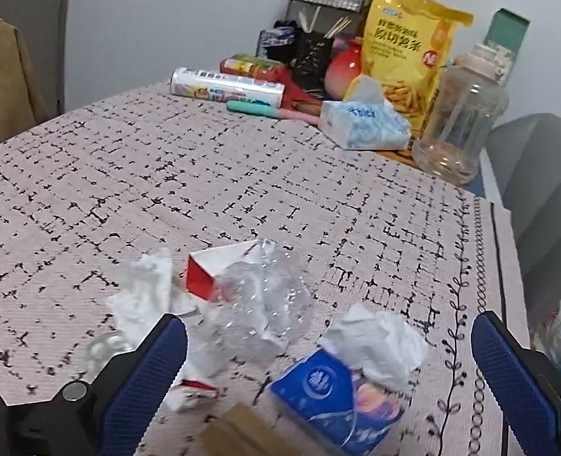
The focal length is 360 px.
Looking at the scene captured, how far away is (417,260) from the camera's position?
356 millimetres

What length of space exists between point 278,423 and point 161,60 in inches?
52.93

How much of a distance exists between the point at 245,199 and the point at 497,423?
323 mm

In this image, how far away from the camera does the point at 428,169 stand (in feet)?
1.76

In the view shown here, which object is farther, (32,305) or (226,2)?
(226,2)

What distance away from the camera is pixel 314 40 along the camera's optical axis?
784mm

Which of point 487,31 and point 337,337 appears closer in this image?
point 337,337

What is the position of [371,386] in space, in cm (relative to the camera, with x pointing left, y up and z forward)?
(-5.7, -10.4, 21.3)

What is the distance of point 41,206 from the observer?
30.6 centimetres

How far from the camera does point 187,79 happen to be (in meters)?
0.57

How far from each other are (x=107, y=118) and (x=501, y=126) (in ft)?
3.00

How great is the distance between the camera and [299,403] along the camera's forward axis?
0.19 m

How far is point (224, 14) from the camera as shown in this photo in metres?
1.03

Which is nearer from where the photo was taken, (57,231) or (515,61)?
(57,231)

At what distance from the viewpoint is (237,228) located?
0.34 m

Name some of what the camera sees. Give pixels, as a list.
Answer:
- red-and-white carton (205, 274)

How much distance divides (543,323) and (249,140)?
1091 millimetres

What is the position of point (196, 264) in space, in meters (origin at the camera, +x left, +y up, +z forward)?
(0.061, -0.026, 0.254)
